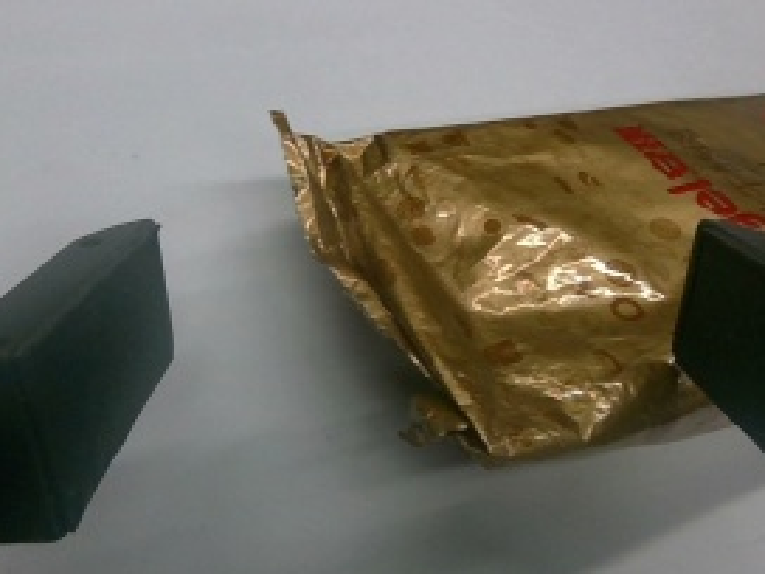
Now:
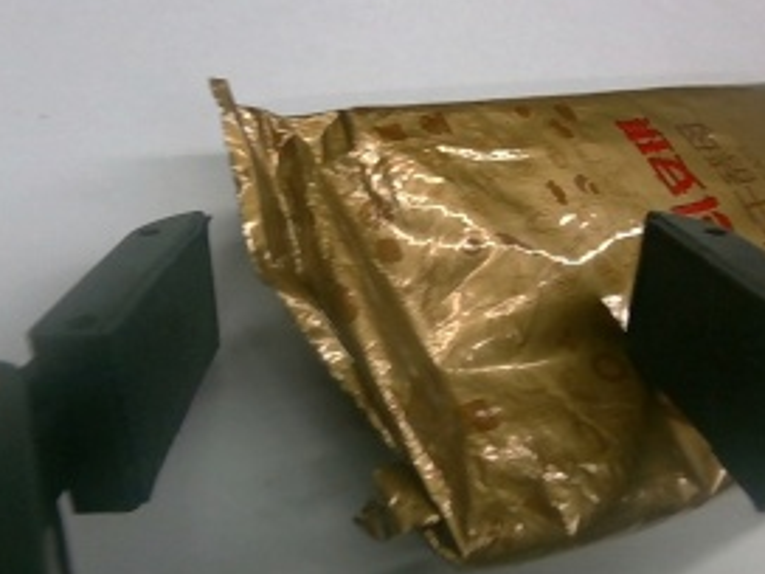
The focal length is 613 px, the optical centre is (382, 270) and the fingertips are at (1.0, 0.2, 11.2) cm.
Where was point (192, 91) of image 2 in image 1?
[252, 130]
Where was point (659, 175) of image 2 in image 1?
[655, 165]
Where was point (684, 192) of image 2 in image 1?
[679, 176]
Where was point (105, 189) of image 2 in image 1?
[185, 209]
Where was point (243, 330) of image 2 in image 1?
[300, 306]
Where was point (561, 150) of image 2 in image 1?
[565, 153]
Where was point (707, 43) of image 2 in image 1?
[710, 66]
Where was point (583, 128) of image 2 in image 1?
[584, 134]
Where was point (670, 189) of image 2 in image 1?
[666, 175]
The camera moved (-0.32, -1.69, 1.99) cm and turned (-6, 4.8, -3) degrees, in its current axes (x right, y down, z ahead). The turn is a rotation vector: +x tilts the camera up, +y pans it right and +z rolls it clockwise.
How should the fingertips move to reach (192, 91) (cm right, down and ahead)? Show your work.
Match in image 1: (252, 130)
Lens distortion: small
With the camera's turn undone = (252, 130) rotated by (6, -4.8, 3) degrees = (202, 48)
Disparity in y = 48 - 91 = -43 px
Pixels from centre = 48 - 270 = -222 px
Depth = (focal length · move down - pixels from centre · move ahead) / disparity = (613 · (-1.69) - (-222) · 1.99) / (-43) = (-1035.97 - (-441.78)) / (-43) = -594.19 / (-43) = 13.8 cm
Right of the camera = (x - centre x) · depth / focal length = (192 - 382) · 13.8 / 613 = -4.3 cm
Down from the camera = (y - centre y) · depth / focal length = (91 - 270) · 13.8 / 613 = -4.0 cm
From the fingertips = (right, down, depth) - fingertips = (-4.3, -4.0, 13.8) - (1.0, 0.2, 11.2) = (-5.3, -4.2, 2.6) cm
Between the fingers? no
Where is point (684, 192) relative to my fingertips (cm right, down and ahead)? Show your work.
Match in image 1: (679, 176)
Lens distortion: small
With the camera's turn undone = (679, 176) rotated by (6, -4.8, 3) degrees = (629, 128)
Disparity in y = 128 - 192 = -64 px
Pixels from centre = 128 - 270 = -142 px
Depth = (focal length · move down - pixels from centre · move ahead) / disparity = (613 · (-1.69) - (-142) · 1.99) / (-64) = (-1035.97 - (-282.58)) / (-64) = -753.39 / (-64) = 11.8 cm
Right of the camera = (x - centre x) · depth / focal length = (684 - 382) · 11.8 / 613 = 5.8 cm
Down from the camera = (y - centre y) · depth / focal length = (192 - 270) · 11.8 / 613 = -1.5 cm
From the fingertips = (right, down, depth) - fingertips = (5.8, -1.5, 11.8) - (1.0, 0.2, 11.2) = (4.8, -1.7, 0.6) cm
Between the fingers? maybe
